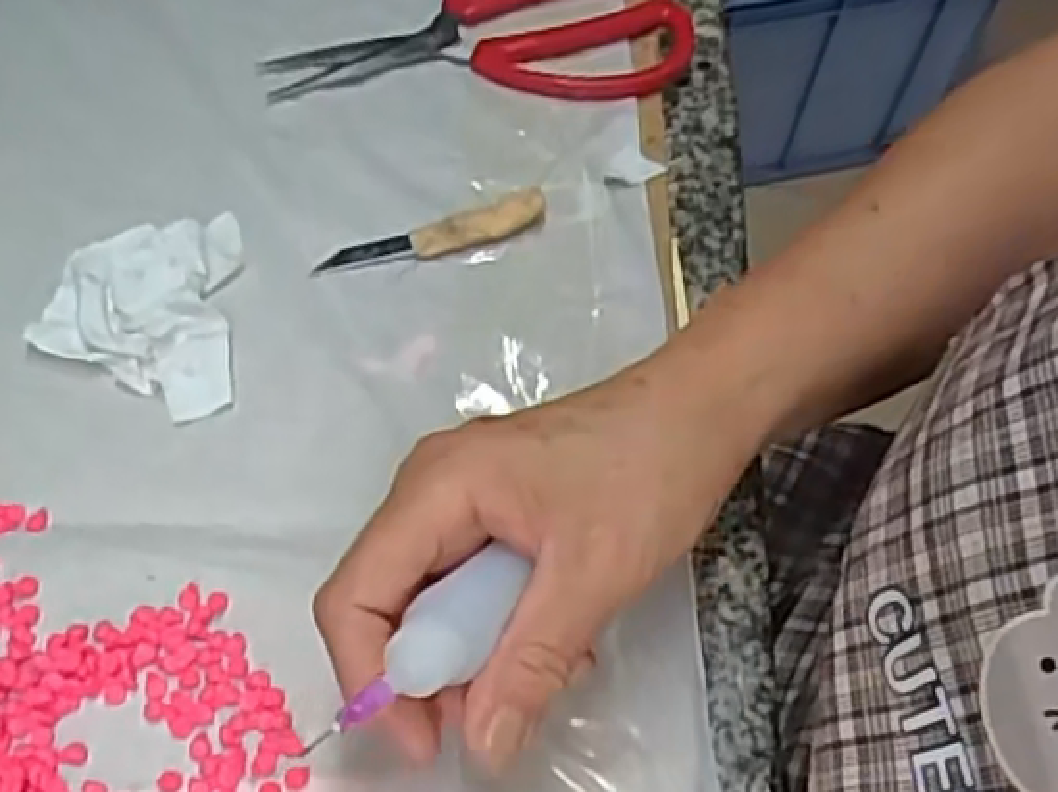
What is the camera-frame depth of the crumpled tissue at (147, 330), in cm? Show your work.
Opposite edges: (24, 331), (230, 331)
Real size across the view ≈ 6.9 cm
Apparent size = 230 - 24 = 206 px
Focal length ≈ 1140 px
Depth = focal length · real size / apparent size = 1140 · 6.9 / 206 = 38.2 cm
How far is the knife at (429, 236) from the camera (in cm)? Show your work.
Opposite edges: (312, 274), (544, 199)
Real size across the view ≈ 8.5 cm
Apparent size = √((544 - 312)² + (274 - 199)²) = 244 px
Depth = focal length · real size / apparent size = 1140 · 8.5 / 244 = 39.7 cm
